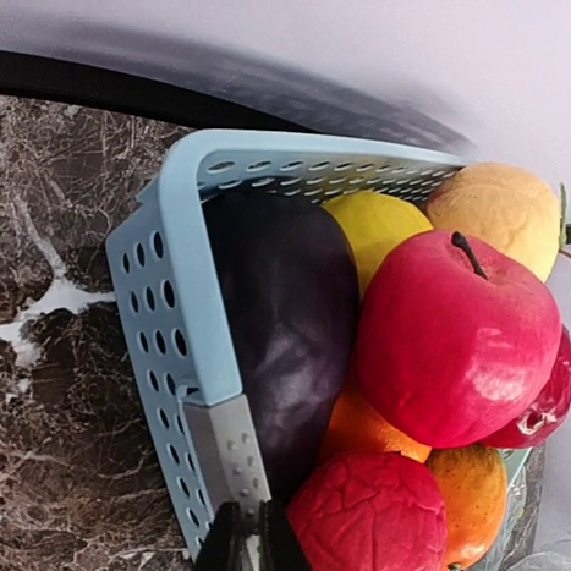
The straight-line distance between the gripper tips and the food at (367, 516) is 4.1 cm.
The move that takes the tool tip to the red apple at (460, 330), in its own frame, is 5.3 cm right, 3.9 cm up and 2.3 cm forward.
